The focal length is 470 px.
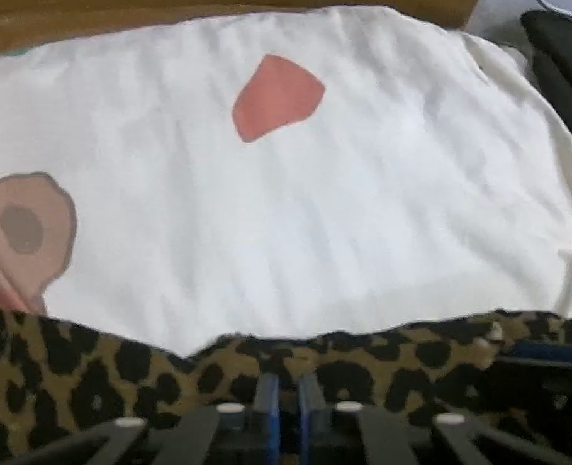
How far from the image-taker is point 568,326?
0.569 ft

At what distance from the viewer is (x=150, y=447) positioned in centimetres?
8.3

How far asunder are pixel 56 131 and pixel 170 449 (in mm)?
198

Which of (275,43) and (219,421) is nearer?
(219,421)

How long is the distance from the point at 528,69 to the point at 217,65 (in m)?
0.244

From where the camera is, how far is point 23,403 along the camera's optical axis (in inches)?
5.36

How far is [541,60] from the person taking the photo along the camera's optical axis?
0.306 m

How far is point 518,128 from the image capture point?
0.874ft

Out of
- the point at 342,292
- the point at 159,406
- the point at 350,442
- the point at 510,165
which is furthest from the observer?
the point at 510,165

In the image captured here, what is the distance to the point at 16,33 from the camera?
30.4 centimetres

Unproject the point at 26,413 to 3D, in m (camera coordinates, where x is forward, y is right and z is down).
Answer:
(0.135, -0.093, 0.062)

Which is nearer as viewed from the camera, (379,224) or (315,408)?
(315,408)

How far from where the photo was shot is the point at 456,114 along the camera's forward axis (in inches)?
10.32

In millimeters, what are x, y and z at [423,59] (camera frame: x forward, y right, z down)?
(280, 90, -116)

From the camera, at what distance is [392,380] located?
151 mm

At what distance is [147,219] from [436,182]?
0.151m

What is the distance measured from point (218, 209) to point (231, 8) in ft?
0.695

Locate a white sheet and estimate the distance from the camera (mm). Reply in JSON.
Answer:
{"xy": [287, 212], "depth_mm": 217}

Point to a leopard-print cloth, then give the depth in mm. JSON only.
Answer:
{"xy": [35, 387], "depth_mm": 139}
